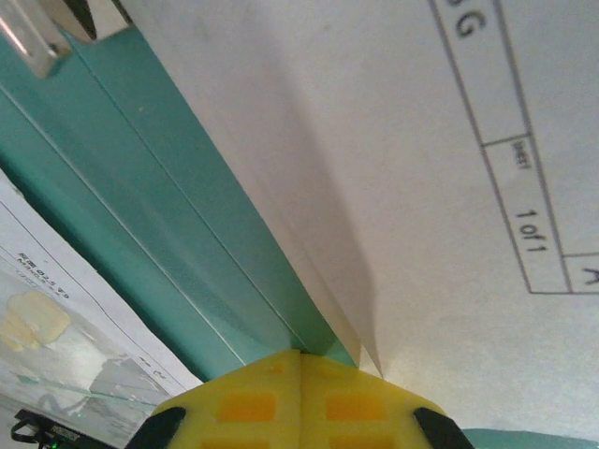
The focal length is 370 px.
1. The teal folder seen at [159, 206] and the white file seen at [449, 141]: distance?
0.056 m
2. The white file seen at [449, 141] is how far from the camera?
0.044 m
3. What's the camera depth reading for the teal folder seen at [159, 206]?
0.075 m
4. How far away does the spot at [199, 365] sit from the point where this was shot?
0.118 m
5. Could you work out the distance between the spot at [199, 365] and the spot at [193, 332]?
0.019 m
